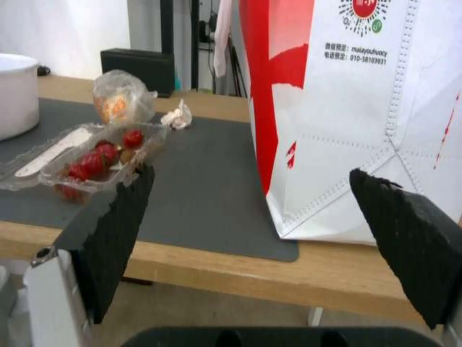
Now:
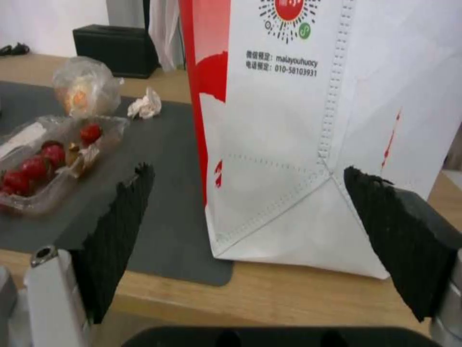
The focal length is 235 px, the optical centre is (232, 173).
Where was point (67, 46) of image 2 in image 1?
[88, 68]
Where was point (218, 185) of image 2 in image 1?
[290, 165]
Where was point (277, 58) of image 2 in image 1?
[352, 48]
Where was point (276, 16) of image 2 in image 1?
[353, 13]
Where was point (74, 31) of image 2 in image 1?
[102, 52]
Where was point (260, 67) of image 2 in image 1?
[337, 57]
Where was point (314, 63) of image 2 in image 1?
[384, 53]
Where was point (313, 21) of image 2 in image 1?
[384, 18]
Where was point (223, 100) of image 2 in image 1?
[301, 87]
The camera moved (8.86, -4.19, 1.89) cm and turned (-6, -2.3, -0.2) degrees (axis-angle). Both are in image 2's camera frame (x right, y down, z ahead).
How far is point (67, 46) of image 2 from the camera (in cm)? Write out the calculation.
In image 1: (88, 68)
Lens distortion: small, but non-square pixels can throw off triangulation
Depth by eye ≈ 83.0 cm
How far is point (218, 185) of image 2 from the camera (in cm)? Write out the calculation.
In image 1: (290, 165)
Lens distortion: small
With the camera's turn undone = (290, 165) rotated by (6, 2.3, 0.2) degrees = (301, 140)
Shift in x = 301 − 218 = 83 px
Pixels from centre = 301 − 232 = 69 px
Depth = (focal length × move right − pixels from centre × move ahead) / shift = (235 × 8.86 − 69 × 1.89) / 83 = (2082.1 − 130.41) / 83 = 1951.69 / 83 = 23.5 cm
